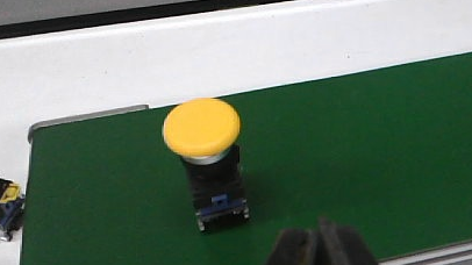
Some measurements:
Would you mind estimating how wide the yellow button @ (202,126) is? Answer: Roughly 0.04 metres
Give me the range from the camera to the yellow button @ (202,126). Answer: Roughly 0.27 metres
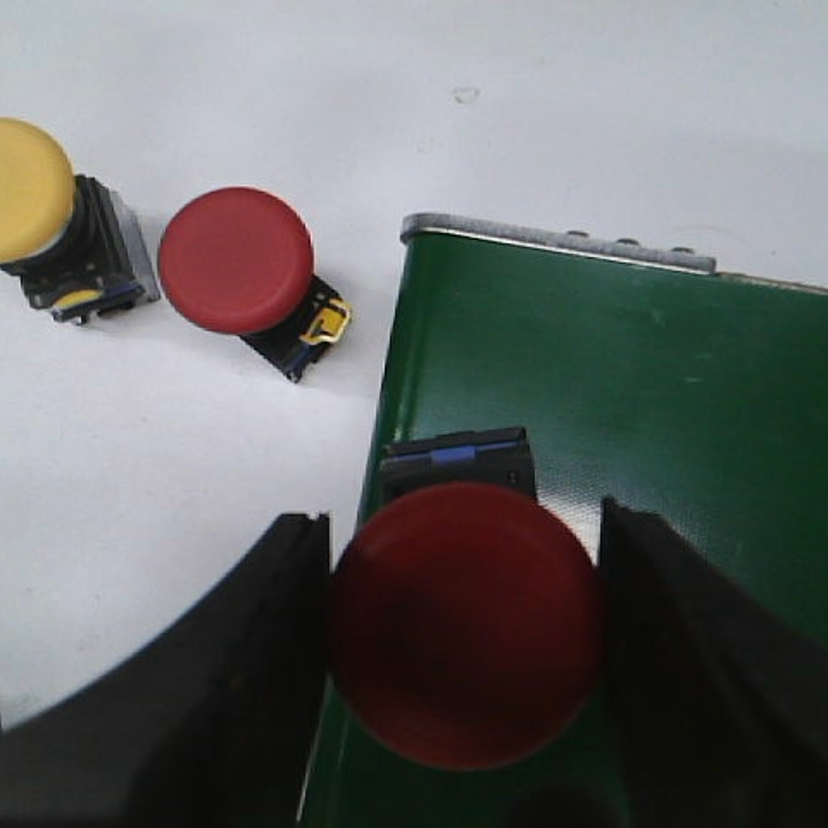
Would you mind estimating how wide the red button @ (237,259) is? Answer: Roughly 0.04 metres
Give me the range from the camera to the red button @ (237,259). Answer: Roughly 0.21 metres
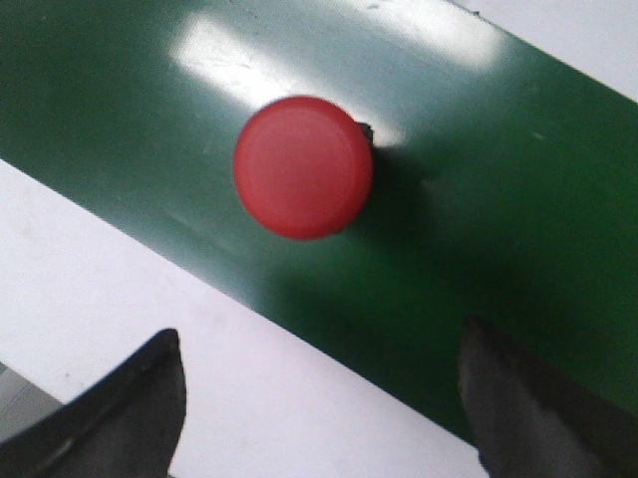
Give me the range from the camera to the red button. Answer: Roughly 0.11 metres
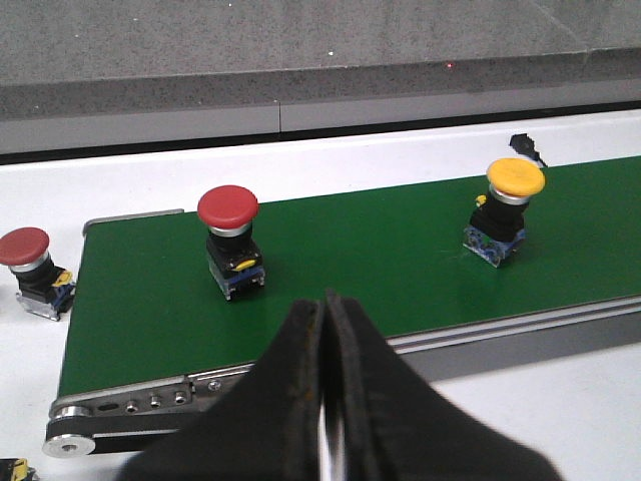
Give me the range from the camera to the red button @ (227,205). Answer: Roughly 0.30 metres
